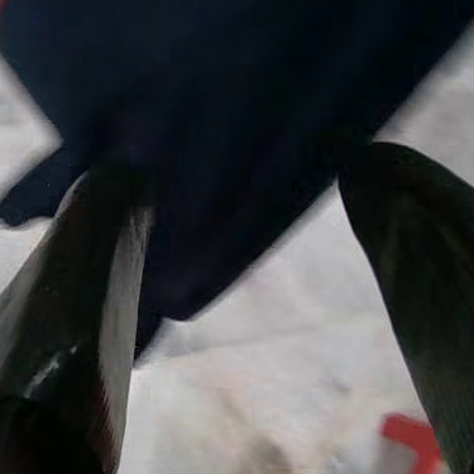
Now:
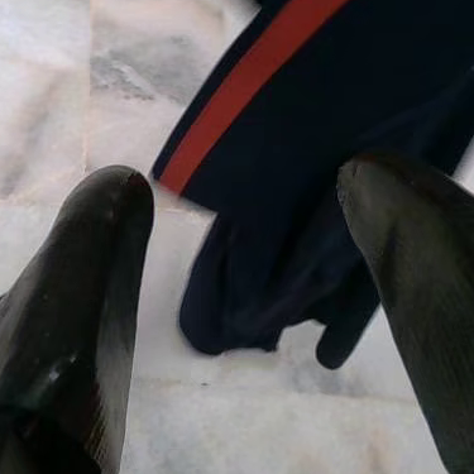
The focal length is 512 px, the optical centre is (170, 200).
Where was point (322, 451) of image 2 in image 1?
[181, 409]
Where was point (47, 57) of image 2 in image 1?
out of view
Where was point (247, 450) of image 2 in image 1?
hidden
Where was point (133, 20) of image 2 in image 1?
out of view
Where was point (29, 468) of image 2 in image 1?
on the gripper
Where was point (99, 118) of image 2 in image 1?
out of view
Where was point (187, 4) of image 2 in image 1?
out of view
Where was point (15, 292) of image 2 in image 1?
on the gripper
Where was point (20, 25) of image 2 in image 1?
out of view
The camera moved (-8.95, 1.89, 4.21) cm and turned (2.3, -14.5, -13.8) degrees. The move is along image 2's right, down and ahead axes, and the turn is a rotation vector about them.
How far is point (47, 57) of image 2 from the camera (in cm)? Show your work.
Same point in image 1: out of view, so can't triangulate
Estimated depth ≈ 89.7 cm
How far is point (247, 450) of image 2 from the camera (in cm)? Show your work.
Same point in image 1: hidden, so can't triangulate
Estimated depth ≈ 74.8 cm
